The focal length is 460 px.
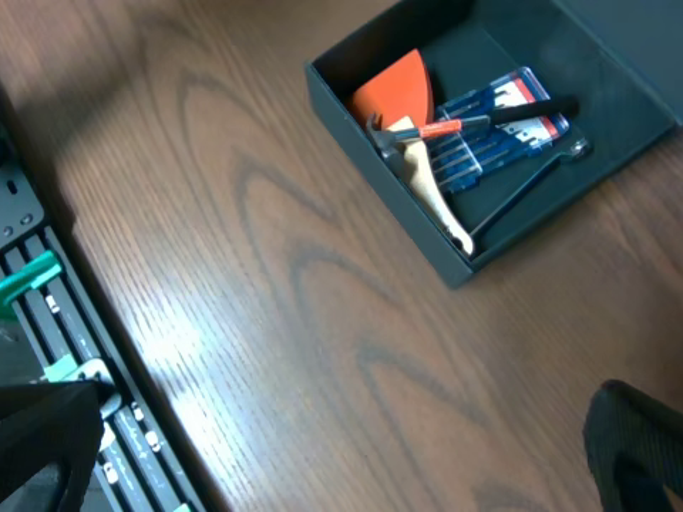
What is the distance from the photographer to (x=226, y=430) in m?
0.365

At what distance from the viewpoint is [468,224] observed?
0.390m

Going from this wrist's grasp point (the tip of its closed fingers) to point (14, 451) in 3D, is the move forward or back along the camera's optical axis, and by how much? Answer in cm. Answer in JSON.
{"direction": "back", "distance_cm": 2.8}

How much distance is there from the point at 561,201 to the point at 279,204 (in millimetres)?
221

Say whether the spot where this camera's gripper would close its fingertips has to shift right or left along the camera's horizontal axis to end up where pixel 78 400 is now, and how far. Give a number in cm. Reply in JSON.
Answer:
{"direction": "left", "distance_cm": 4.3}

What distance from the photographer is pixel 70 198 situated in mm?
413

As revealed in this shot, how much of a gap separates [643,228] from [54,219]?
514 mm

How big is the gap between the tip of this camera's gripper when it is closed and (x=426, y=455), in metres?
0.296

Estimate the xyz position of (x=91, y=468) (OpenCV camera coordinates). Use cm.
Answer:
(-4.8, 4.0, 8.5)

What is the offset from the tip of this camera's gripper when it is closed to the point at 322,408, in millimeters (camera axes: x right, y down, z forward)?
(-10, 87, 272)

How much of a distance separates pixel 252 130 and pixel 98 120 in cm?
15.2

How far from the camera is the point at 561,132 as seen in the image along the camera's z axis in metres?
0.399

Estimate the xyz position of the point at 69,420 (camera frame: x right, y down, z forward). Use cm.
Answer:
(-4.9, 2.9, 7.9)

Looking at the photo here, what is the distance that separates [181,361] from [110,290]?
9.1 cm

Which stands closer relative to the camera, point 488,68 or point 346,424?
point 346,424

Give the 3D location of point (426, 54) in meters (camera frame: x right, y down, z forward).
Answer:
(0.078, -0.187, 0.430)

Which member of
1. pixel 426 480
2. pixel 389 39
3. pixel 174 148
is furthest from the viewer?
pixel 174 148

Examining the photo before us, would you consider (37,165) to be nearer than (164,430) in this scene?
No

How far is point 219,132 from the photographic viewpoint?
423mm

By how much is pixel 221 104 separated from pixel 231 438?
0.298 meters

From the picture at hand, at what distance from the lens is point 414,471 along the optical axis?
13.95 inches

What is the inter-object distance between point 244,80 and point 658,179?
378mm

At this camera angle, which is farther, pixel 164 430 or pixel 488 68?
pixel 488 68

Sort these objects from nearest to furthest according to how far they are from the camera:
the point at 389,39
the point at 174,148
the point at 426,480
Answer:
1. the point at 426,480
2. the point at 389,39
3. the point at 174,148

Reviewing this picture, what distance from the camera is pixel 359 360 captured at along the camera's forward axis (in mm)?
374

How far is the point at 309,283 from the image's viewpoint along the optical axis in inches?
15.33

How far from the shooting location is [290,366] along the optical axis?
374 millimetres
